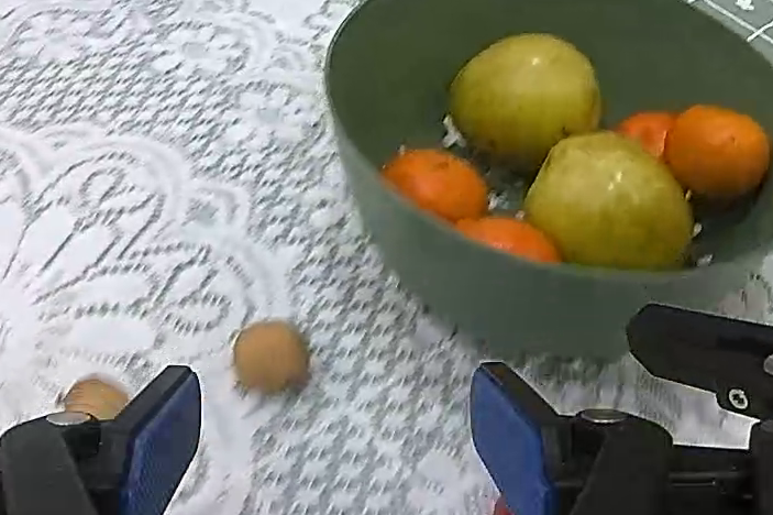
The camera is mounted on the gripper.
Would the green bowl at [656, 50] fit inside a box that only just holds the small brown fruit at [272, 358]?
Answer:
no
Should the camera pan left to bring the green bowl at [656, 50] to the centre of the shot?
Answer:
no
